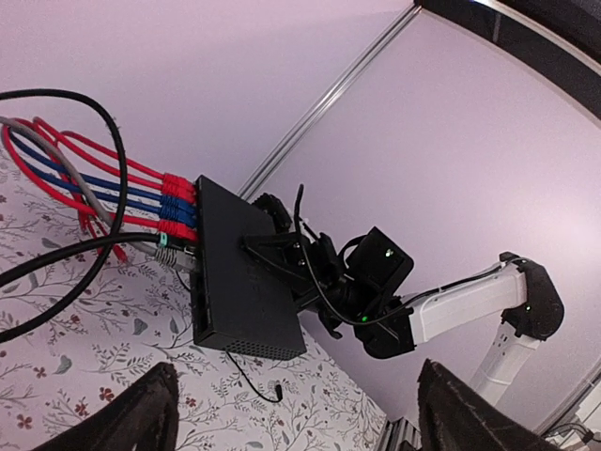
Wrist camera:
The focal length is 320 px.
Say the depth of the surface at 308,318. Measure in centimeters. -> 76.4 centimeters
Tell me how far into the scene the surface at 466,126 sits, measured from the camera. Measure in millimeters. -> 736 millimeters
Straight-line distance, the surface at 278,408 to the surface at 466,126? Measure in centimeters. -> 77.3 centimeters
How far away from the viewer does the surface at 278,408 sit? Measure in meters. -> 0.414 meters
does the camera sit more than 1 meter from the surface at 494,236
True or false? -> false
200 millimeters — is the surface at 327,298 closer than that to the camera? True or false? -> false
